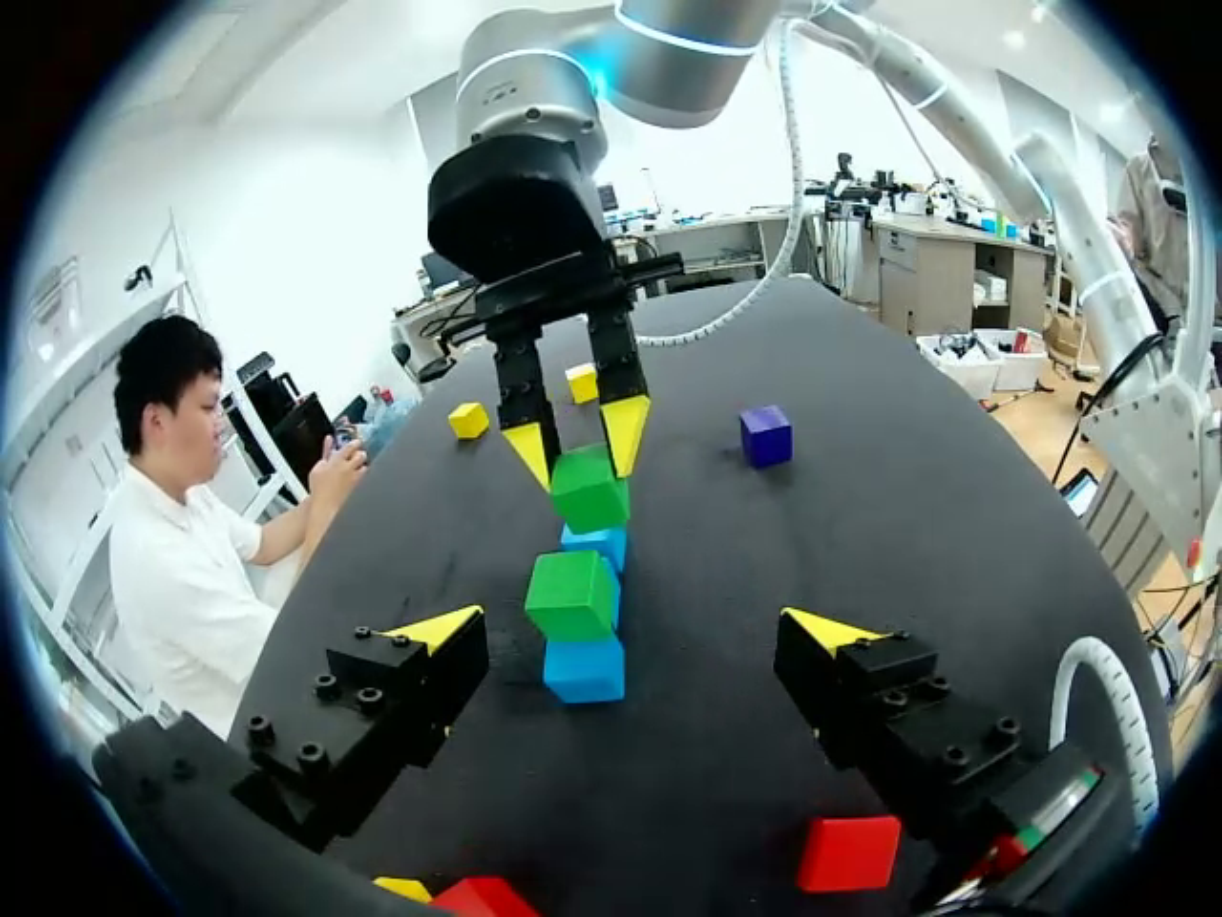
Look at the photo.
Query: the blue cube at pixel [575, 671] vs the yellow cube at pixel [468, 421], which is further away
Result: the yellow cube
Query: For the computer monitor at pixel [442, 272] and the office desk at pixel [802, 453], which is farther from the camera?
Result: the computer monitor
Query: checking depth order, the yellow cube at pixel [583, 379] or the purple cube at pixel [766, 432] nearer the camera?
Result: the purple cube
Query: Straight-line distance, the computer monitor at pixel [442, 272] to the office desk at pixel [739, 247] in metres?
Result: 2.175 m
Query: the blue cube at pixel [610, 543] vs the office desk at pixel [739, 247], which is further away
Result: the office desk
